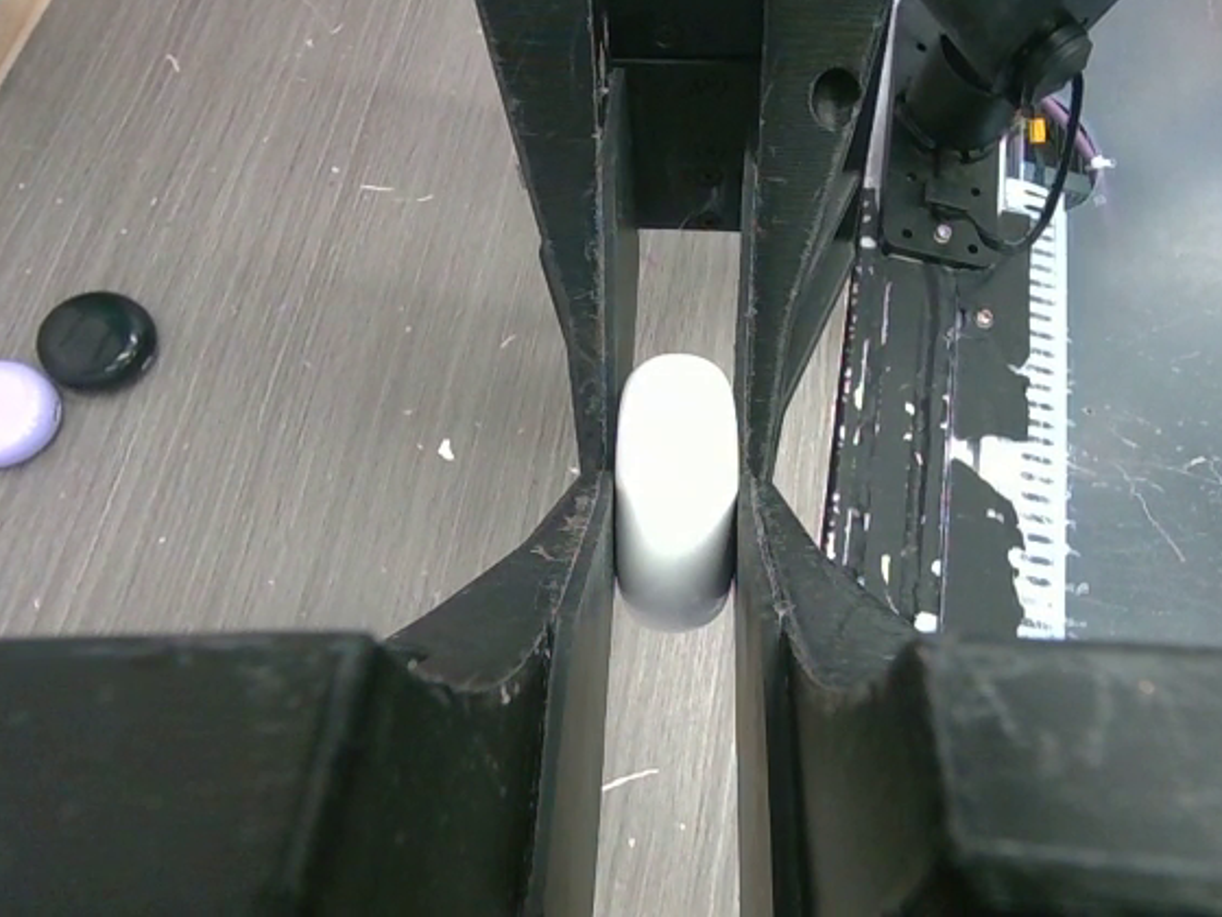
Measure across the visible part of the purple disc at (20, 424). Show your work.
Physical size ≈ 4.4 cm
Opposite edges: (20, 363), (20, 461)
Size in pixels = 461 - 363 = 98 px
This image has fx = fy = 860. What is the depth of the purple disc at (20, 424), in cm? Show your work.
Depth = focal length * physical size / size in pixels = 860 * 4.4 / 98 = 38.6 cm
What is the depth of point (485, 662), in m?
0.07
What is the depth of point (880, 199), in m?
0.50
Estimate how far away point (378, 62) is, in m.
0.49
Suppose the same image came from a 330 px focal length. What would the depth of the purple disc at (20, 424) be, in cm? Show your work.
Depth = focal length * physical size / size in pixels = 330 * 4.4 / 98 = 14.8 cm
